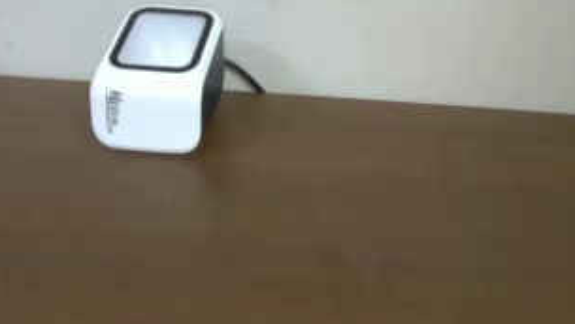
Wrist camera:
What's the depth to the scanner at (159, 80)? 49.9cm.
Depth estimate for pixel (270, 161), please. 51.3cm.
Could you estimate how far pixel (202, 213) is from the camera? 44.2cm.
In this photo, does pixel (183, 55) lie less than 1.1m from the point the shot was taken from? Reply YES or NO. YES.
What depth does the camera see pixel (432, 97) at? 61.7cm.
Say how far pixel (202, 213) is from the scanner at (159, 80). 12.4cm.
